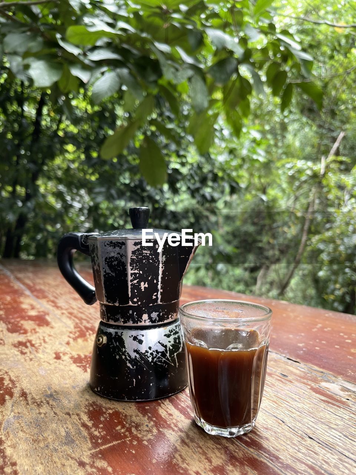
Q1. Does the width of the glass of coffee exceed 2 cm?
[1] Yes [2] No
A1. [1] Yes

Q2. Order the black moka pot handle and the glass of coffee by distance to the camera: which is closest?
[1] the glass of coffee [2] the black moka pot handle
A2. [1] the glass of coffee

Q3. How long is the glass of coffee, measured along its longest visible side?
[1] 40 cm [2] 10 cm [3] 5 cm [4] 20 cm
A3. [2] 10 cm

